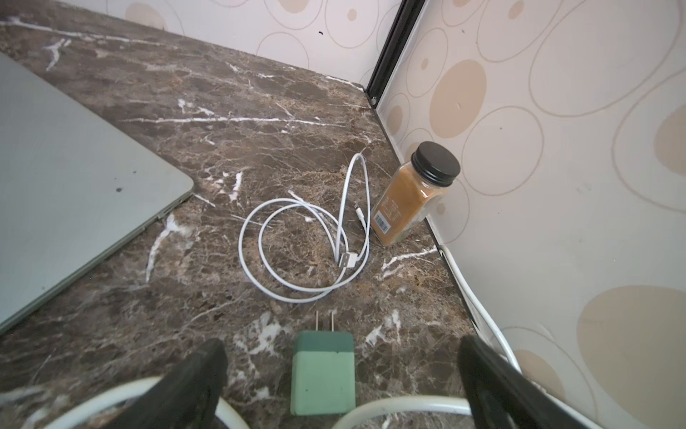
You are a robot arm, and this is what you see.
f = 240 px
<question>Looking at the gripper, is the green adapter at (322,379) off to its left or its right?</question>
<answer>Left, as far as I can tell.</answer>
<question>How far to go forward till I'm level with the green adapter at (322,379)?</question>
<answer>3.4 centimeters or so.</answer>
